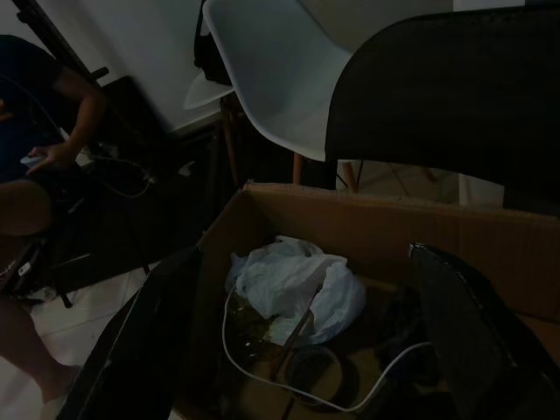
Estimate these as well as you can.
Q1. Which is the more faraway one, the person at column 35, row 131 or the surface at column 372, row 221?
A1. The person at column 35, row 131

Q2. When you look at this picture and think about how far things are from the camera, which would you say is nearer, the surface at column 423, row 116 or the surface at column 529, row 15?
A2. The surface at column 529, row 15

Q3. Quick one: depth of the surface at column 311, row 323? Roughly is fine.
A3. 0.45 m

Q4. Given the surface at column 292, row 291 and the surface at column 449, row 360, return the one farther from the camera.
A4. The surface at column 292, row 291

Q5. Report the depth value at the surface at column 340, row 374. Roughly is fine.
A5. 0.45 m

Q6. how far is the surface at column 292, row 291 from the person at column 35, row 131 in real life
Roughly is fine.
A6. 1.04 m

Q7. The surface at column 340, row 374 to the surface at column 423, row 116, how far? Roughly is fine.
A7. 0.33 m

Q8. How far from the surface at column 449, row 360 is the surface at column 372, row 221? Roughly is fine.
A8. 0.36 m

